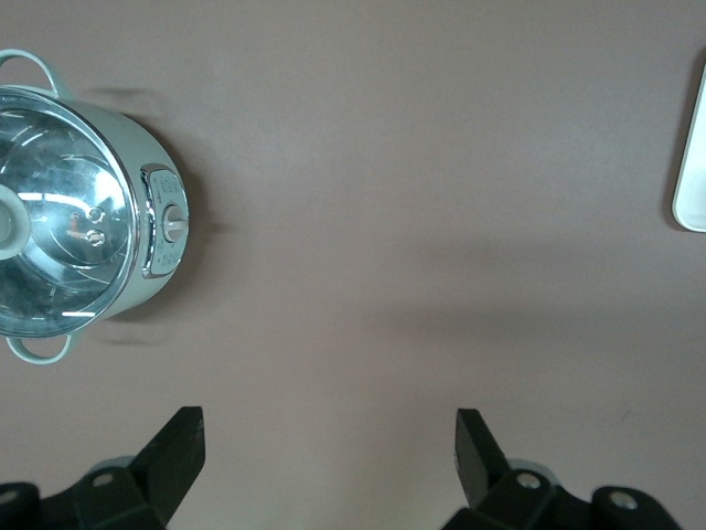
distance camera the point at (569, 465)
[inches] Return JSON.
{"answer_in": 23.1}
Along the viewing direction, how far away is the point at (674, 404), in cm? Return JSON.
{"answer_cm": 56.7}
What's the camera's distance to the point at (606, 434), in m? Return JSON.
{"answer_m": 0.577}
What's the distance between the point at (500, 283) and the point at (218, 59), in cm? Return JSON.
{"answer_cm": 44.1}
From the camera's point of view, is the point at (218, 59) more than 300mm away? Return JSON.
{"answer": true}
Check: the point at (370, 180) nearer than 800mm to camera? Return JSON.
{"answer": true}
